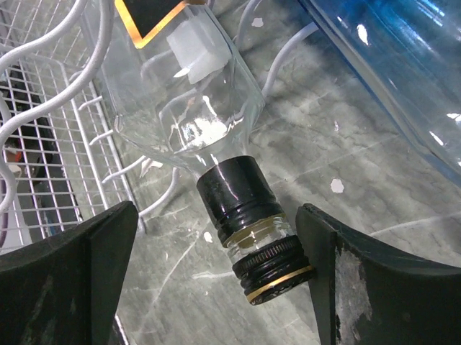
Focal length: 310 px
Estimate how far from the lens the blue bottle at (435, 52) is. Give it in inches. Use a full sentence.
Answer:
The range from the camera to the blue bottle at (435, 52) is 5.2 inches.
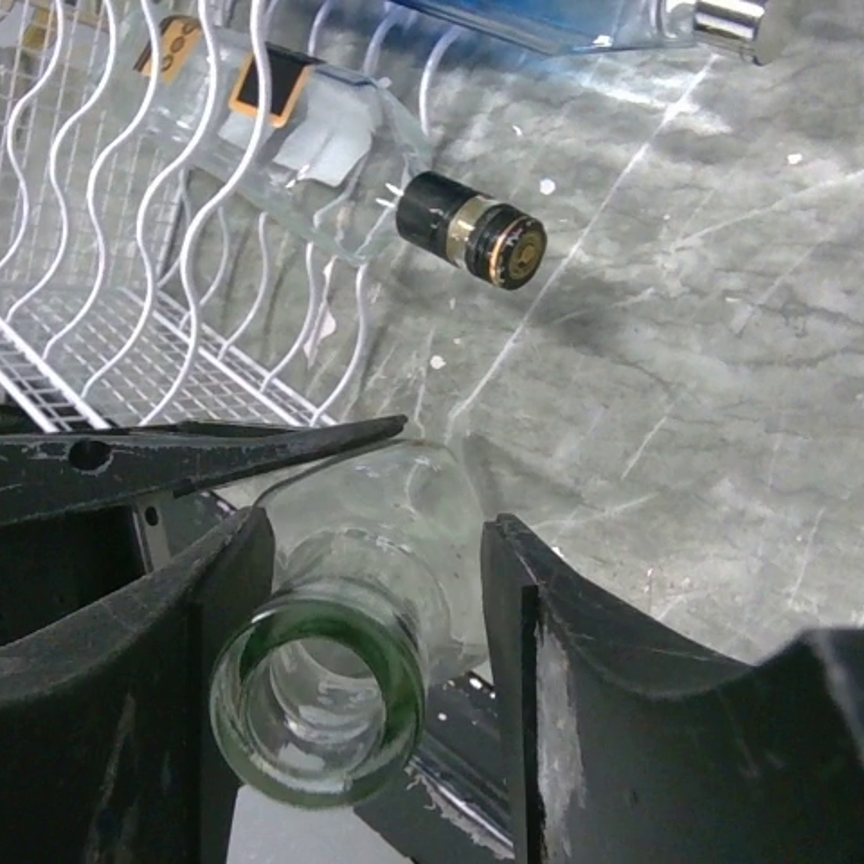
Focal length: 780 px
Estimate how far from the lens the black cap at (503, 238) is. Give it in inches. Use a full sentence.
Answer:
The range from the camera to the black cap at (503, 238) is 10.9 inches.
